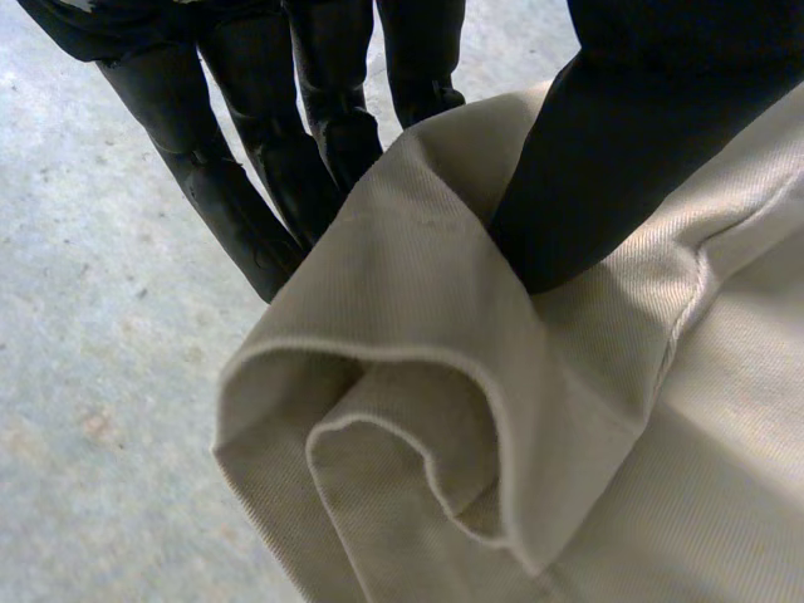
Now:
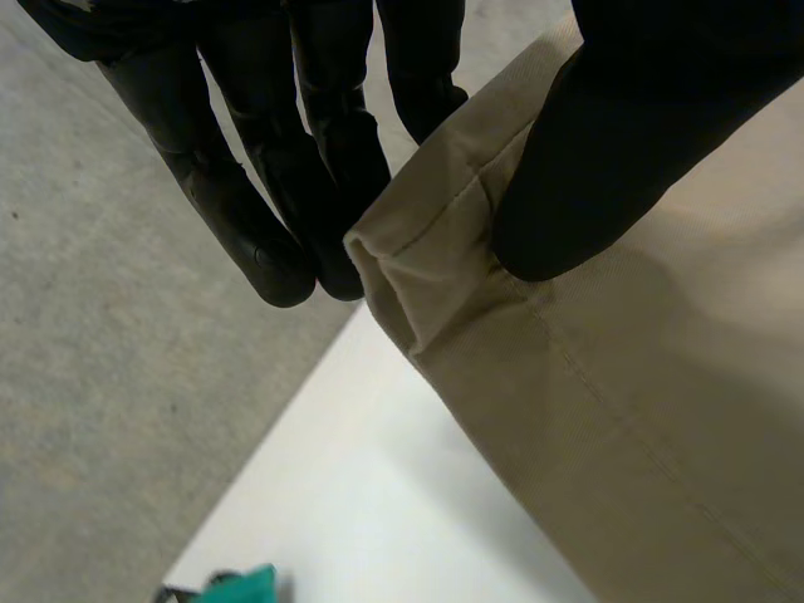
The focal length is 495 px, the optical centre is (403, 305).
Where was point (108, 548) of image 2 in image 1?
out of view
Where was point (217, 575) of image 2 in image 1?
out of view
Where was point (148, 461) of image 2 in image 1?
out of view
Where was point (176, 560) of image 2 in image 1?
out of view
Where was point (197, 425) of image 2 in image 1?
out of view
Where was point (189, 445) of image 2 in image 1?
out of view
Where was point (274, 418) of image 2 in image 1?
out of view
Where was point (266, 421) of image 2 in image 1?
out of view
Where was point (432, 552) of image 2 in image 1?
out of view
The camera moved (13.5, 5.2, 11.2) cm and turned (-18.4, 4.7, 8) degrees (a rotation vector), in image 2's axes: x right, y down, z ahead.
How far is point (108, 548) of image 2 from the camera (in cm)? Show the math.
In image 1: out of view, so can't triangulate
Depth ~ 49.4 cm
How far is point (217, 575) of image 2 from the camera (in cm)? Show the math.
In image 1: out of view, so can't triangulate
Depth ~ 33.6 cm
